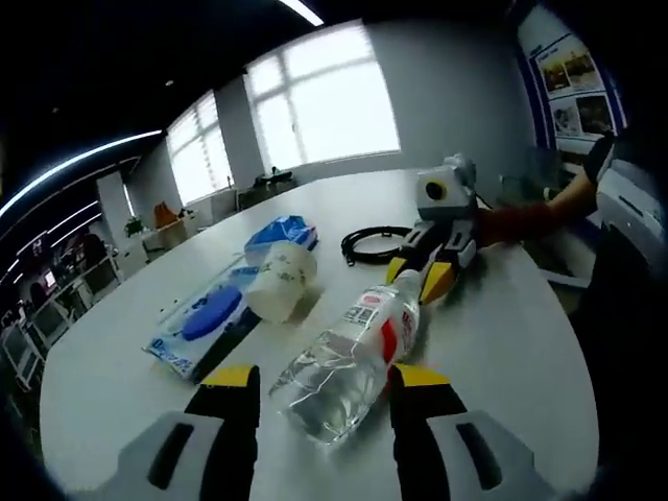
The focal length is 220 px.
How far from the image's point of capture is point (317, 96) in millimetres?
1992

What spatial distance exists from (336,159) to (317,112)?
630 mm

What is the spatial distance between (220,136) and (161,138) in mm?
1969

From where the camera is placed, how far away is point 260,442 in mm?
121

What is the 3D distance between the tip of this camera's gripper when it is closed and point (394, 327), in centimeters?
5.4

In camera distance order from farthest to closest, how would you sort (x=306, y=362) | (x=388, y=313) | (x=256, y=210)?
(x=256, y=210) > (x=388, y=313) > (x=306, y=362)

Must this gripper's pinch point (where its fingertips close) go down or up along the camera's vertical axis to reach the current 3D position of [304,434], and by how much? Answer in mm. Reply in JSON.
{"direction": "down", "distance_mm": 75}

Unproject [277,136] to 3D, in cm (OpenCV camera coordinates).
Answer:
(-67.5, -161.6, 241.0)

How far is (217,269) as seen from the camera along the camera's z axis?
447mm

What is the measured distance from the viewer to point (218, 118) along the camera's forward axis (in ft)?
8.09

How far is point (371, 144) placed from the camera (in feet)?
6.86

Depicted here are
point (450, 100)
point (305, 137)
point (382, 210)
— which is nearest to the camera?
point (382, 210)

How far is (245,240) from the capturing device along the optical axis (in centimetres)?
60.0

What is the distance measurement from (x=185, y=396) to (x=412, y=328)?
0.762 feet

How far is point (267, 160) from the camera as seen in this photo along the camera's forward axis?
8.515ft

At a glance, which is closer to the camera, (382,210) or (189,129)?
(382,210)

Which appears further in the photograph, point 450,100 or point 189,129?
point 189,129

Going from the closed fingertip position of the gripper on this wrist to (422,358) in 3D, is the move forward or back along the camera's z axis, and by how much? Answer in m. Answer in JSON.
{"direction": "forward", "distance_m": 0.044}

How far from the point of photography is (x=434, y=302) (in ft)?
0.74

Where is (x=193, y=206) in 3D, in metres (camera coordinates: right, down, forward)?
(-2.428, -1.028, 3.296)

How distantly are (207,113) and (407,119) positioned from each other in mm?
3013

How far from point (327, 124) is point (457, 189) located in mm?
2435

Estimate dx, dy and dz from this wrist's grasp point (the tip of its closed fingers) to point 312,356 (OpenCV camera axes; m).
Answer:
(-0.009, 0.008, 0.008)

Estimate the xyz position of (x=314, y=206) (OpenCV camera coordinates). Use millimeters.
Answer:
(-59, -216, 809)

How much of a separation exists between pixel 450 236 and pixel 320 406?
22.5 centimetres

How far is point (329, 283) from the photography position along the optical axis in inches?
12.22

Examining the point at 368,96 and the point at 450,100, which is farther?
the point at 368,96
